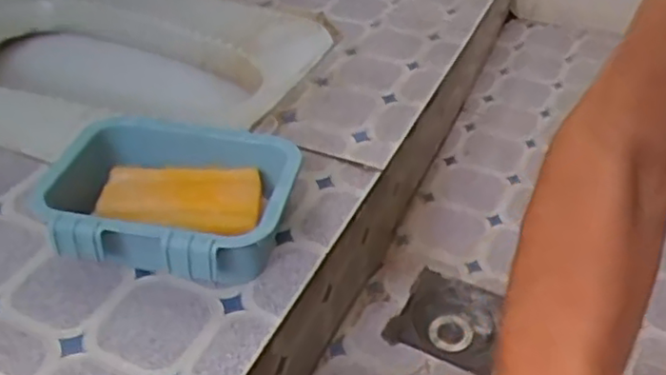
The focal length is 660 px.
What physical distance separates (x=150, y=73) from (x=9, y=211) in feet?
1.43

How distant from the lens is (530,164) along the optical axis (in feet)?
2.51

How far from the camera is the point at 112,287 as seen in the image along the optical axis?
1.521 ft

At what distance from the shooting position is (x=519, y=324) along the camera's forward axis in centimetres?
32.2

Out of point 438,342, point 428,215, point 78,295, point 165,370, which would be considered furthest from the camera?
point 428,215

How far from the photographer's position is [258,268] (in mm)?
471

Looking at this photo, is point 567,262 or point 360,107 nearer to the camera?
point 567,262

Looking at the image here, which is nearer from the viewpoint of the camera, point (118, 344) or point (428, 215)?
point (118, 344)

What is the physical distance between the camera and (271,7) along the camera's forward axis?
0.86 metres

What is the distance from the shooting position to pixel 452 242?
2.210 ft

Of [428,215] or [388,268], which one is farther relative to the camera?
[428,215]

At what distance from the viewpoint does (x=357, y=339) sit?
0.57 metres

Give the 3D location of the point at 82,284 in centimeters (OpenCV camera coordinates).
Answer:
(-17.8, 6.8, 46.7)

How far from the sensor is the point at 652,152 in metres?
0.31

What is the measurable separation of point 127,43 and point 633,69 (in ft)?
2.42

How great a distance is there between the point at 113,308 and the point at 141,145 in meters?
0.14

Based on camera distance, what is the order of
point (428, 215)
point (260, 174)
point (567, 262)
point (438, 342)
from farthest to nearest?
point (428, 215) > point (438, 342) > point (260, 174) > point (567, 262)

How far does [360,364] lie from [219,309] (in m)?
0.16

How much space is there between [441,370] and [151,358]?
0.816 feet

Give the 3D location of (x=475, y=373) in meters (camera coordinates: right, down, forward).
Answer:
(0.119, 0.156, 0.551)

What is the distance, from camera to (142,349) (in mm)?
427

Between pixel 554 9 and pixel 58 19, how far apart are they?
28.77 inches

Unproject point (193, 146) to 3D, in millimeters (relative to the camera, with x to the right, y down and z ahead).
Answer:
(-111, -33, 525)
